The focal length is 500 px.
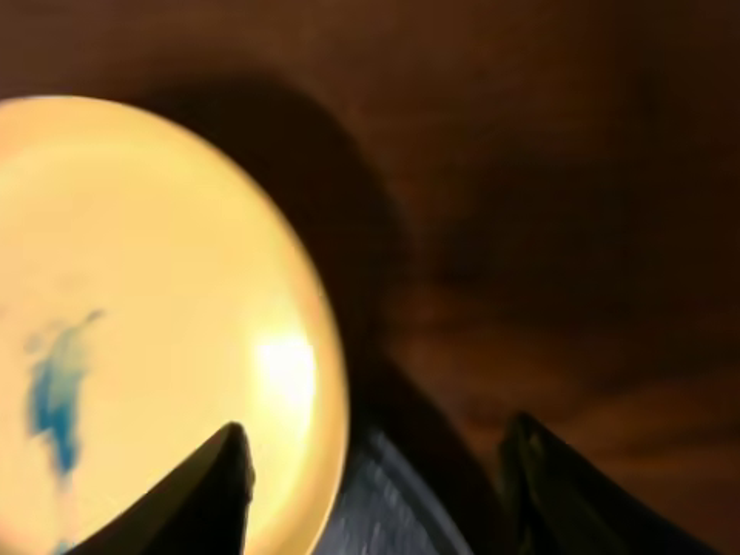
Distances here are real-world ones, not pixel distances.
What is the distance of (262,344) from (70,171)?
0.093 meters

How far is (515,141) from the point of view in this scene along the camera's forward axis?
0.630 ft

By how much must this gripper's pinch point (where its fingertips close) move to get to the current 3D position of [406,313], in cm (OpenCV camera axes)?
(1.5, -2.1, 9.3)

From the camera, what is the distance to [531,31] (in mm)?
197

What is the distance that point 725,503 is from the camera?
16.8 cm

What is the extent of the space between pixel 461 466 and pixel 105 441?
5.29 inches

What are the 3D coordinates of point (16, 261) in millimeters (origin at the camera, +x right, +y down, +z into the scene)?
(-137, -6, 190)

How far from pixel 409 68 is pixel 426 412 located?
135mm

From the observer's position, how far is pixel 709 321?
17.6cm

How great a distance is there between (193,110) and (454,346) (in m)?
0.145

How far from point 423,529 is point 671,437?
92 millimetres

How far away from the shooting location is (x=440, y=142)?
0.641 ft

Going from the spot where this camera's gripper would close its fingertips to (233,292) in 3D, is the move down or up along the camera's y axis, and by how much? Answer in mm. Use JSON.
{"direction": "up", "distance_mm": 29}

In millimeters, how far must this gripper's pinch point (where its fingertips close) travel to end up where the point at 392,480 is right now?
95

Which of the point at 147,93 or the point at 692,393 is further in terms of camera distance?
the point at 147,93

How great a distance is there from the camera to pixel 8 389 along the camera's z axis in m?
0.195

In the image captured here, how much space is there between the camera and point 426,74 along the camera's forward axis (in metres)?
0.200

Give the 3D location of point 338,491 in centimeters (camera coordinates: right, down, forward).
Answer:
(-1.1, 7.8, 18.2)

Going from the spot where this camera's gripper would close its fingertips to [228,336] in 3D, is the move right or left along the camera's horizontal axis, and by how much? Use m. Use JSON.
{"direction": "left", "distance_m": 0.049}

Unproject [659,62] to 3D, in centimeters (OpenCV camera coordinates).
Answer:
(11.0, -8.2, 18.9)

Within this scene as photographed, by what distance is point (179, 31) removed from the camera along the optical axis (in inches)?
8.49

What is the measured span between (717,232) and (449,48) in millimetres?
122

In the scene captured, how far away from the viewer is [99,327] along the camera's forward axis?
0.618 feet
